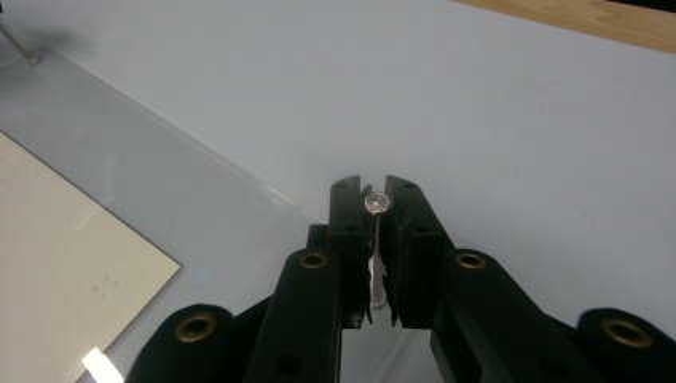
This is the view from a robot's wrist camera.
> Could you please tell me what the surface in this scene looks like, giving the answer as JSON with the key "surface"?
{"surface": "smooth, pale grey-white tabletop"}
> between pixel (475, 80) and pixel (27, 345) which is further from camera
Pixel (475, 80).
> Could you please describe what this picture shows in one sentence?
A black two-fingered gripper holds a thin, round-headed rod above a pale surface, with a clear sheet and a flat beige panel to the left.
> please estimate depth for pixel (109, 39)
27.3 centimeters.
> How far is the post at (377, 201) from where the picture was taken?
9.7 centimeters.
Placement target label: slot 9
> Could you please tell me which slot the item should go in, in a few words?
Slot 9
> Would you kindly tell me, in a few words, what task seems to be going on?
Gripping a thin, round-headed rod
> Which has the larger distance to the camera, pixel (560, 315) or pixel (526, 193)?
Pixel (526, 193).
